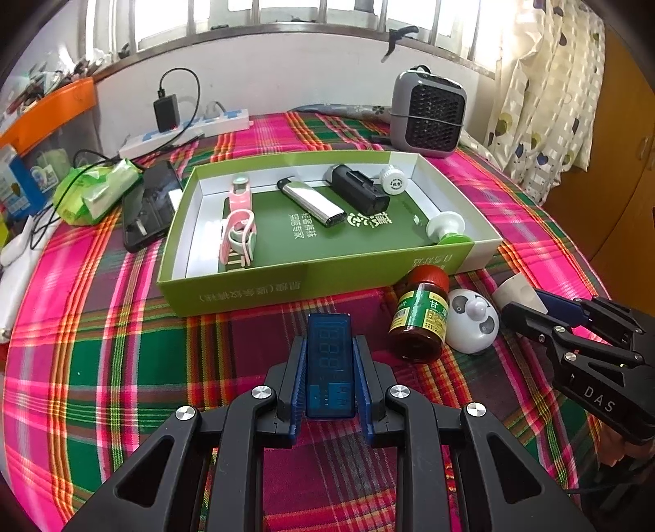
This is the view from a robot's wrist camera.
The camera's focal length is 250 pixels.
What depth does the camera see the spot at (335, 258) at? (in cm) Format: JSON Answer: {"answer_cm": 13.3}
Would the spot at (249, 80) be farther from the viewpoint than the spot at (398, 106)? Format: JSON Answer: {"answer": true}
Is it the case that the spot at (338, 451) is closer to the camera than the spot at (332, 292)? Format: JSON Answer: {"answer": true}
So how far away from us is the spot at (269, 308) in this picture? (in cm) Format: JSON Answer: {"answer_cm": 15.3}
